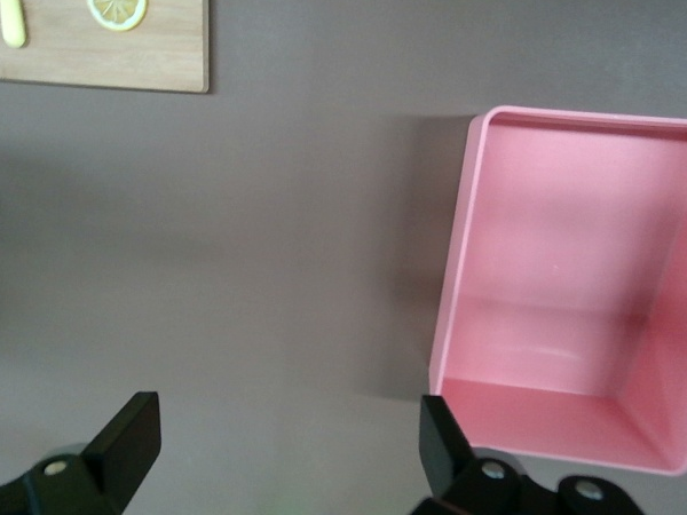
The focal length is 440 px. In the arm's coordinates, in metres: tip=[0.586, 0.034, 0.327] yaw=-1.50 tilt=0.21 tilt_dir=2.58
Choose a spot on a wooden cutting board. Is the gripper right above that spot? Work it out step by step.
Wooden cutting board: at (162, 54)
Where the gripper would land: (349, 210)
Gap right in the image ≈ -0.188 m
Gap up in the image ≈ 0.160 m
Image right, in the arm's axes = (cos(yaw), sin(yaw)) = (cos(-1.50), sin(-1.50)) = (0.071, -0.997)
Image up, in the arm's axes = (-sin(yaw), cos(yaw)) = (0.997, 0.071)
Move = gap right × image right + gap up × image up = -0.188 × (0.071, -0.997) + 0.160 × (0.997, 0.071) = (0.146, 0.199) m
Goal = tip + move = (0.586, 0.034) + (0.146, 0.199) = (0.732, 0.233) m
Distance to move = √(0.146² + 0.199²) = 0.247 m
Lined up (within 0.02 m)? 0.247 ≥ 0.02, so no
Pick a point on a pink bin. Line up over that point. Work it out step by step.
Pink bin: at (561, 346)
Where the gripper would land: (349, 210)
Gap right in the image ≈ 0.241 m
Gap up in the image ≈ -0.151 m
Image right, in the arm's axes = (cos(yaw), sin(yaw)) = (cos(-1.50), sin(-1.50)) = (0.071, -0.997)
Image up, in the arm's axes = (-sin(yaw), cos(yaw)) = (0.997, 0.071)
Move = gap right × image right + gap up × image up = 0.241 × (0.071, -0.997) + (-0.151) × (0.997, 0.071) = (-0.133, -0.251) m
Goal = tip + move = (0.586, 0.034) + (-0.133, -0.251) = (0.453, -0.217) m
Distance to move = √((-0.133)² + (-0.251)²) = 0.284 m
Lined up already (within 0.02 m)? 0.284 ≥ 0.02, so no
